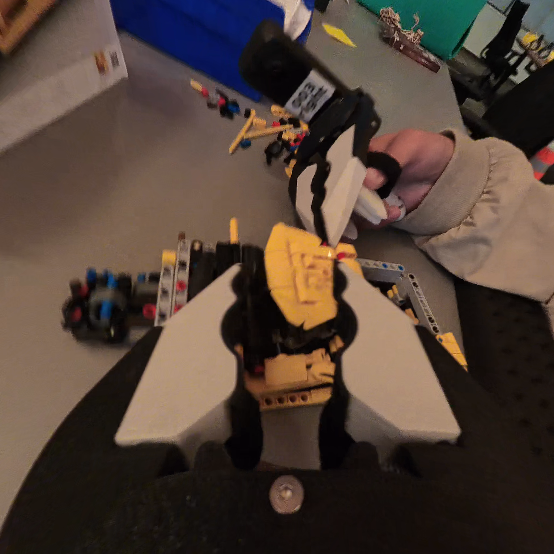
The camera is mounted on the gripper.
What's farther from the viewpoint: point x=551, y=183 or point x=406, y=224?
point x=551, y=183
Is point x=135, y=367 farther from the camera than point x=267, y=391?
no
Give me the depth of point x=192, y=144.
30.7 cm
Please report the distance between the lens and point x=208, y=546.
4.2 cm
